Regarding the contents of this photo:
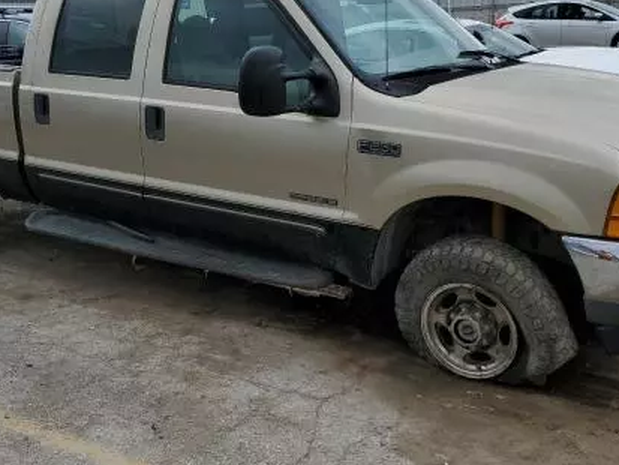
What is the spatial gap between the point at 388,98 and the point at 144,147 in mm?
1502

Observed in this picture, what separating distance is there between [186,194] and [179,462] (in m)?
1.60

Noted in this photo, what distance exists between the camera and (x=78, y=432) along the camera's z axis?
3658 mm

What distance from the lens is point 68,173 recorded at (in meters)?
5.05

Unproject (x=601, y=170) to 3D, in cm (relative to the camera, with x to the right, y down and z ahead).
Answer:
(115, -25, 332)

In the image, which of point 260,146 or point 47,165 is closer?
point 260,146

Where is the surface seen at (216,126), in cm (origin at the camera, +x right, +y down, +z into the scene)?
(-48, -54, 431)

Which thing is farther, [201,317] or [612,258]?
[201,317]

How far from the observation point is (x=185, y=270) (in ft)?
18.7

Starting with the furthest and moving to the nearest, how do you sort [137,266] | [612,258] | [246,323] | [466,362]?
[137,266], [246,323], [466,362], [612,258]

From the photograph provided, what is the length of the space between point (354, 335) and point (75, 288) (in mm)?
1935

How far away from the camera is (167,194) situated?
464 centimetres

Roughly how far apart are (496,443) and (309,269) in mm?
1298

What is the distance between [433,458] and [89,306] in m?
2.53

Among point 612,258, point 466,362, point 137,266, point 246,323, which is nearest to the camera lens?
point 612,258

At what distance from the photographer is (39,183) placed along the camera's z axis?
527 cm

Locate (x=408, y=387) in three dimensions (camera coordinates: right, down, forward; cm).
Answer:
(46, 72, 400)

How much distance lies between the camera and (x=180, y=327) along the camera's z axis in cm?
476

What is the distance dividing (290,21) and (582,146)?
5.07ft

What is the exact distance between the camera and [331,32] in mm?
4050

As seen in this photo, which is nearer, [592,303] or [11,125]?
[592,303]

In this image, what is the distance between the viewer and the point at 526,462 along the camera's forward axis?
337 centimetres

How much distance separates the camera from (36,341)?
4.61 m
